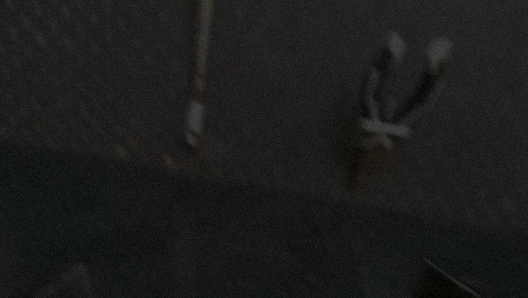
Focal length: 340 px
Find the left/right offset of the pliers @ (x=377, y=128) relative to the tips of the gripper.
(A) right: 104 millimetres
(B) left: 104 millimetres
(A) right: 104 millimetres
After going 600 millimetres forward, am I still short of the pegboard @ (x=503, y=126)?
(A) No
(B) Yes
(A) No
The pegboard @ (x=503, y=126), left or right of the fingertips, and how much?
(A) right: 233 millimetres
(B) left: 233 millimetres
(A) right: 233 millimetres
